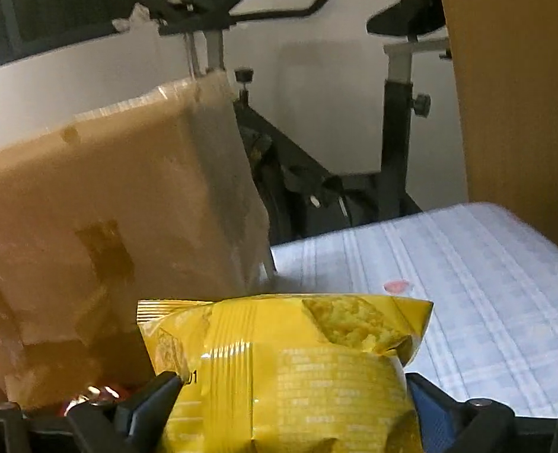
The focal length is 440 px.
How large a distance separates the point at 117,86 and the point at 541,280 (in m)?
1.395

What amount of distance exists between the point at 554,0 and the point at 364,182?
73.7 cm

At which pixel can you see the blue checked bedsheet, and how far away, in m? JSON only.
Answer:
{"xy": [529, 305], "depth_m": 0.325}

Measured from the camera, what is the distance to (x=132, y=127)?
22.8 cm

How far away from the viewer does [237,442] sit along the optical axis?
97 millimetres

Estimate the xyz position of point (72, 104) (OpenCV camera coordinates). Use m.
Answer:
(-0.651, -0.401, 1.263)

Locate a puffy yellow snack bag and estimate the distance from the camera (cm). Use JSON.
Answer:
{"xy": [286, 341], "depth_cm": 12.1}

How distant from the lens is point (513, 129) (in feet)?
1.736

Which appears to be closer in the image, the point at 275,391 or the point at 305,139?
the point at 275,391

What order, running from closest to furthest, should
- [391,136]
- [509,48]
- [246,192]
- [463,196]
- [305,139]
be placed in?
1. [246,192]
2. [509,48]
3. [391,136]
4. [463,196]
5. [305,139]

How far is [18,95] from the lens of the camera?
3.658 feet

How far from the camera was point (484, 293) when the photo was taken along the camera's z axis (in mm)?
360

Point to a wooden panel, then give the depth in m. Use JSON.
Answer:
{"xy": [529, 26], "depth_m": 0.459}

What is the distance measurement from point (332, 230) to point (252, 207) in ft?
2.455

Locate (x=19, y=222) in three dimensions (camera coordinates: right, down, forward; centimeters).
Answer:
(-16.5, -0.7, 24.7)

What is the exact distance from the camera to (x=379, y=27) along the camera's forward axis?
898mm

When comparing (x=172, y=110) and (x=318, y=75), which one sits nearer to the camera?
(x=172, y=110)

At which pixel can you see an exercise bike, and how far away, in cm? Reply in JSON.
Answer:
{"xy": [395, 145], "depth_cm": 101.4}

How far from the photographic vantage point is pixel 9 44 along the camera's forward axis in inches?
45.65

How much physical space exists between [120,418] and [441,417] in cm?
7.5

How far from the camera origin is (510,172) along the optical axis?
0.553 metres
